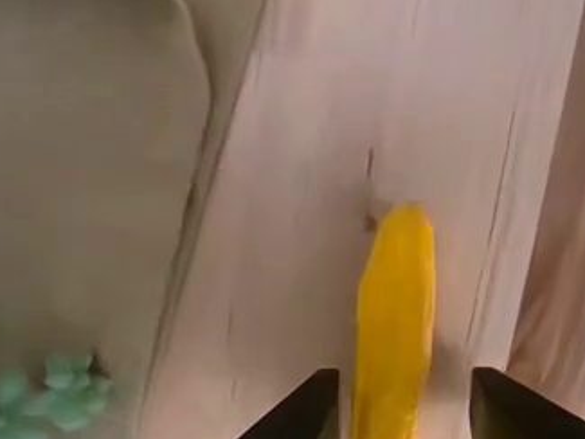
Looking at this photo, what's the depth of the brown cloth at (4, 105)?
Answer: 10.5cm
Please report the left/right offset of the brown cloth at (4, 105) from the gripper.
Answer: 7.5cm left
